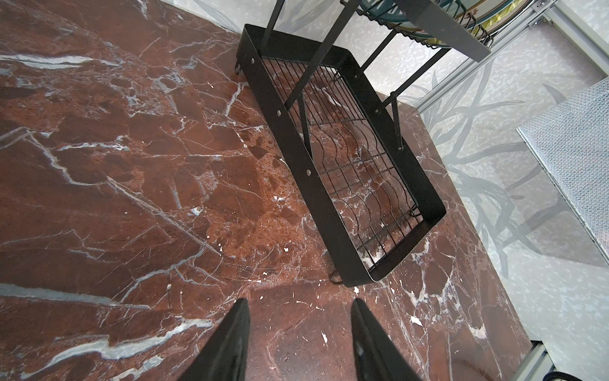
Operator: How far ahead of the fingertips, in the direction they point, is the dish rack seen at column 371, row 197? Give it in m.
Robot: About 0.320 meters, forward only.
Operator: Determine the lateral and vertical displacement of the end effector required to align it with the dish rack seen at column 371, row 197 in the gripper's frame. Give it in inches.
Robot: Move 5.5 inches right and 4.8 inches down.
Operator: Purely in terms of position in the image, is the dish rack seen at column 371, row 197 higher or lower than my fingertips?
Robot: The dish rack seen at column 371, row 197 is higher in the image.
